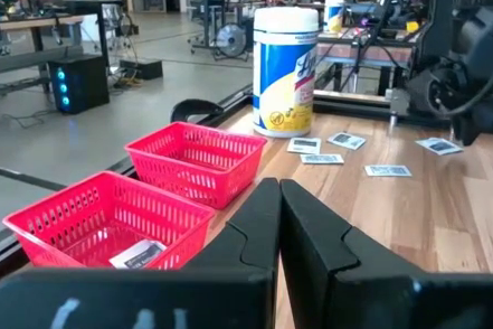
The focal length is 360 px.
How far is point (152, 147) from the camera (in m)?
0.515
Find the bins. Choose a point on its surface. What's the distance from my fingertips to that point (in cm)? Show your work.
Where the fingertips would meet: pixel (284, 200), depth ≈ 11.0 cm
Bins: pixel (103, 219), depth ≈ 38.6 cm
Forward = object depth − fingertip depth = 38.6 − 11.0 = 27.6 cm
Right of the fingertips ≈ -16.8 cm
Down from the fingertips ≈ 6.9 cm
Distance = √(forward² + right² + down²) = √(27.6² + (-16.8)² + 6.9²) = 33.0 cm
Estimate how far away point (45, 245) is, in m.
0.281
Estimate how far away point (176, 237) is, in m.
0.353
